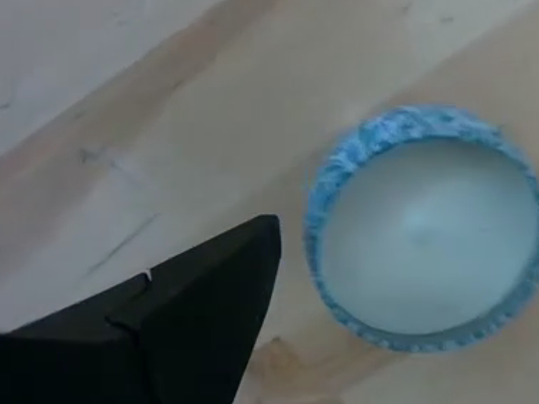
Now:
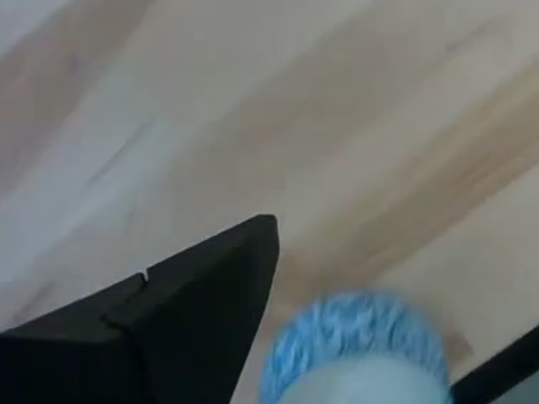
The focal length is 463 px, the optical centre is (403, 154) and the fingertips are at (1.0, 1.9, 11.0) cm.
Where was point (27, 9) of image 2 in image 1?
[42, 106]
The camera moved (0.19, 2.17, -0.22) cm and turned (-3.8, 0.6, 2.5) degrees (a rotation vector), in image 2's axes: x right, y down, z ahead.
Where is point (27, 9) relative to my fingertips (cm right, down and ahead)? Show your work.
Match in image 1: (42, 106)
Lens distortion: small
Without the rotation = (42, 106) rotated by (3.8, -0.6, -2.5) degrees = (29, 90)
Parallax in y = 90 − 9 = 81 px
Pixels from centre = 90 − 154 = -64 px
Depth = (focal length × move down − pixels from centre × move ahead) ÷ parallax = (463 × 2.17 − (-64) × (-0.22)) ÷ 81 = (1004.71 − 14.08) ÷ 81 = 990.63 ÷ 81 = 12.2 cm
Right of the camera = (x − centre x) × depth ÷ focal length = (27 − 403) × 12.2 ÷ 463 = -9.9 cm
Down from the camera = (y − centre y) × depth ÷ focal length = (9 − 154) × 12.2 ÷ 463 = -3.8 cm
Offset = (right, down, depth) − fingertips = (-9.9, -3.8, 12.2) − (1.0, 1.9, 11.0) = (-10.9, -5.7, 1.2) cm
Between the fingers? no
